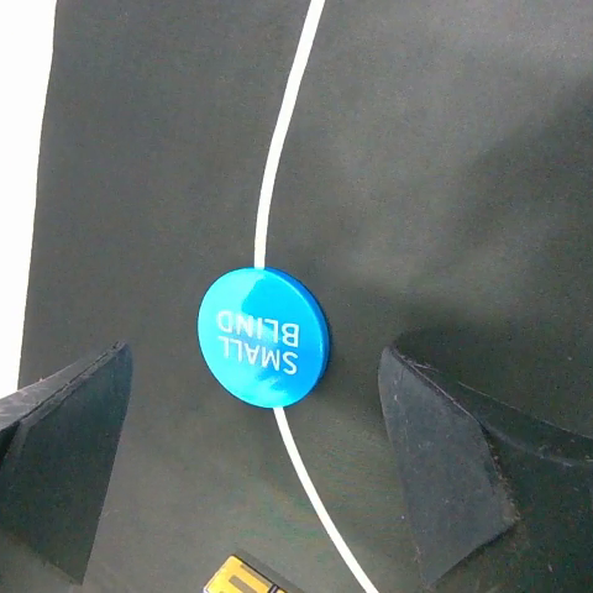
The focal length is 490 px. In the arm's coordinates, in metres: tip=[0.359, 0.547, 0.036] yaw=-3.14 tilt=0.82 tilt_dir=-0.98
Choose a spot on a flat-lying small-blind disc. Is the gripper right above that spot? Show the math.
Flat-lying small-blind disc: pixel (262, 337)
Spot straight below the gripper: (282, 341)
Gap right in the image: about -0.008 m
Gap up in the image: about 0.000 m
Image right, in the arm's axes = (cos(yaw), sin(yaw)) = (cos(-3.14), sin(-3.14)) = (-1.000, -0.002)
Image up, in the arm's axes = (-sin(yaw), cos(yaw)) = (0.002, -1.000)
Move = gap right * image right + gap up * image up = -0.008 * (-1.000, -0.002) + 0.000 * (0.002, -1.000) = (0.008, 0.000) m
New position = tip + move = (0.359, 0.547) + (0.008, 0.000) = (0.367, 0.547) m
Length of the move = sqrt(0.008^2 + 0.000^2) = 0.008 m
Lined up (within 0.02 m)? 0.008 < 0.02, so yes
